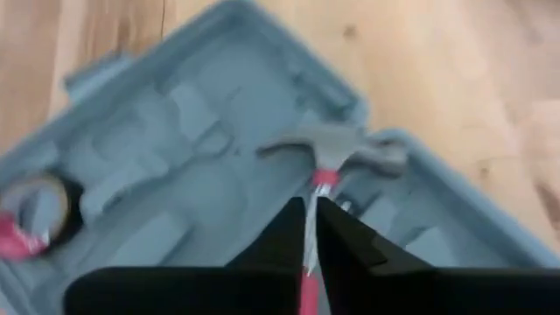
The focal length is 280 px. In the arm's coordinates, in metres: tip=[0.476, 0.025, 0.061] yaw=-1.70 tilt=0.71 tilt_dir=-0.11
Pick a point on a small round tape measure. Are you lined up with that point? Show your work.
Small round tape measure: pixel (36, 214)
Where the gripper would land if it went straight down: (300, 226)
Error right in the picture ≈ -0.148 m
Error up in the picture ≈ 0.003 m
Picture right, in the arm's axes = (cos(yaw), sin(yaw)) = (cos(-1.70), sin(-1.70)) = (-0.129, -0.992)
Picture up, in the arm's axes = (-sin(yaw), cos(yaw)) = (0.992, -0.129)
Move = error right × picture right + error up × picture up = -0.148 × (-0.129, -0.992) + 0.003 × (0.992, -0.129) = (0.022, 0.146) m
Goal = tip + move = (0.476, 0.025) + (0.022, 0.146) = (0.498, 0.171) m
Length of the move = √(0.022² + 0.146²) = 0.148 m
Lined up (within 0.02 m)? 0.148 ≥ 0.02, so no
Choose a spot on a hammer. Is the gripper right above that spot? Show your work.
Hammer: pixel (337, 157)
Where the gripper would land if it went straight down: (300, 226)
Error right in the picture ≈ 0.018 m
Error up in the picture ≈ 0.032 m
Picture right, in the arm's axes = (cos(yaw), sin(yaw)) = (cos(-1.70), sin(-1.70)) = (-0.129, -0.992)
Picture up, in the arm's axes = (-sin(yaw), cos(yaw)) = (0.992, -0.129)
Move = error right × picture right + error up × picture up = 0.018 × (-0.129, -0.992) + 0.032 × (0.992, -0.129) = (0.029, -0.022) m
Goal = tip + move = (0.476, 0.025) + (0.029, -0.022) = (0.505, 0.003) m
Length of the move = √(0.029² + (-0.022)²) = 0.036 m
Lined up (within 0.02 m)? 0.036 ≥ 0.02, so no
